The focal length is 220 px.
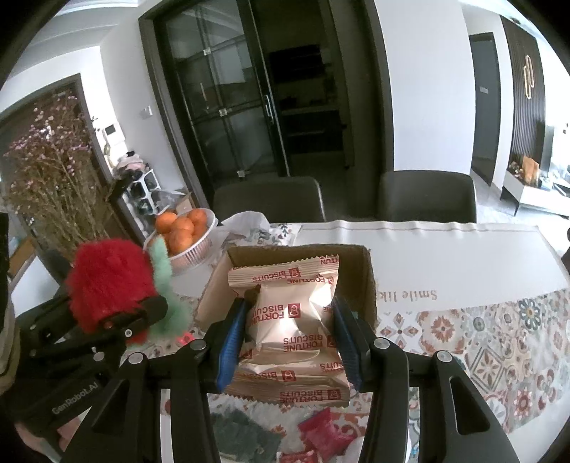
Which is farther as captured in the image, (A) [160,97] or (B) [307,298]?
(A) [160,97]

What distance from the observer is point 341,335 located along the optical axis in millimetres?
91

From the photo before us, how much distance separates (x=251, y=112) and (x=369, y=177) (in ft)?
3.227

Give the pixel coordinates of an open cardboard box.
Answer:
(363, 281)

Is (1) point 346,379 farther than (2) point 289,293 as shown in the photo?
No

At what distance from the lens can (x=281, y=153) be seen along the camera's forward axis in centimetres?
143.9

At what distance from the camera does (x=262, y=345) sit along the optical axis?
89 millimetres

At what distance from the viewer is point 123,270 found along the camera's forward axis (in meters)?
0.101

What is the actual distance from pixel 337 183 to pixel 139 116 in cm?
195.9

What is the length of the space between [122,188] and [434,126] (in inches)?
92.63

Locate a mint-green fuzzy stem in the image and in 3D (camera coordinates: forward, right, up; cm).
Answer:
[164,285], at (12.4, -8.0, -2.6)

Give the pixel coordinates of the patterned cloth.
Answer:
(499, 338)

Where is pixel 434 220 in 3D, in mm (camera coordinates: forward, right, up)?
(576, 459, 78)

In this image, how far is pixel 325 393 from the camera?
0.082 m

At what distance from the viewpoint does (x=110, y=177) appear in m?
1.371

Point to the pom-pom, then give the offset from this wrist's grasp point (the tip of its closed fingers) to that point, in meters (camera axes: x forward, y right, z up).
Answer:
(110, 281), offset (-0.035, -0.103, 0.016)

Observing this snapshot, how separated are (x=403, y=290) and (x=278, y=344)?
0.403m

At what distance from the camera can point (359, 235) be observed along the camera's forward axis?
55.9 cm

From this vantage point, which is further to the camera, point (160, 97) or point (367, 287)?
point (160, 97)

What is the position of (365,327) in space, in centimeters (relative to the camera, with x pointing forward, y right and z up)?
(8.7, 3.4, -3.6)

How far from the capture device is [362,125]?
1.296 meters
